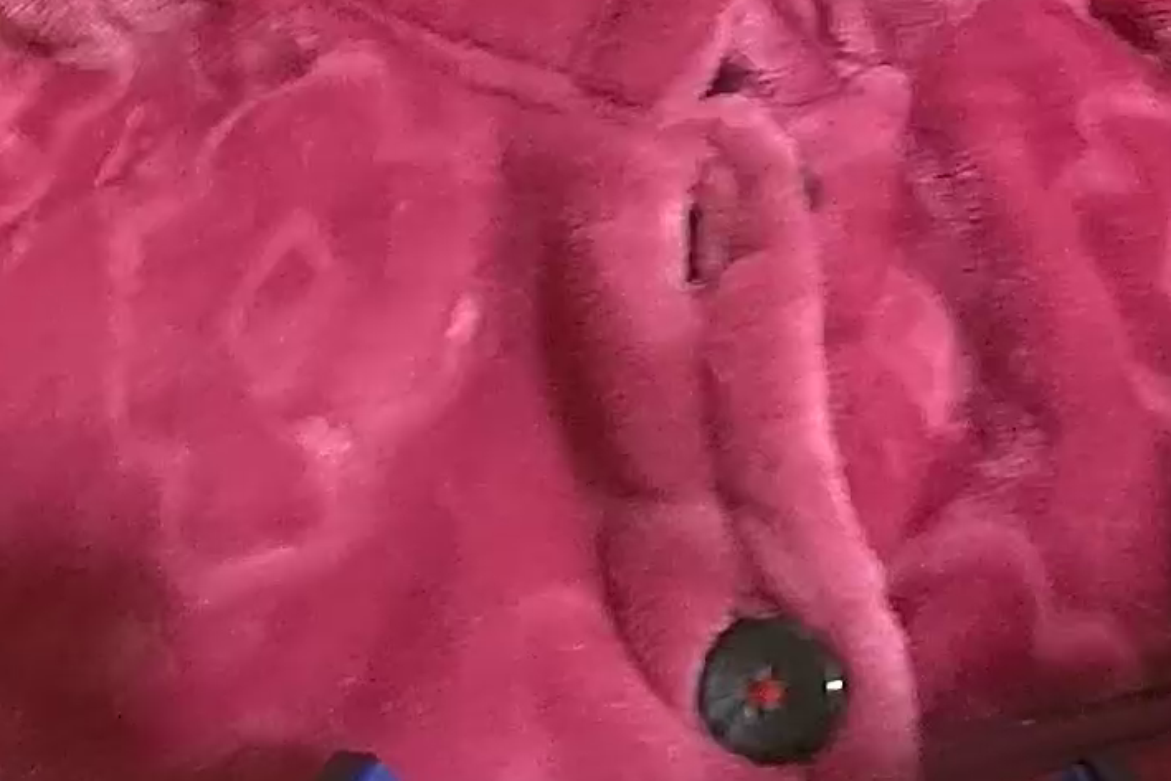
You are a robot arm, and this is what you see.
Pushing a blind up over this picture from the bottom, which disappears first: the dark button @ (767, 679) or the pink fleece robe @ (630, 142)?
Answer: The dark button.
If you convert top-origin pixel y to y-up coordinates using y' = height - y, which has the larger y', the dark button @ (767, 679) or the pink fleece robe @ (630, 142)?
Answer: The pink fleece robe.
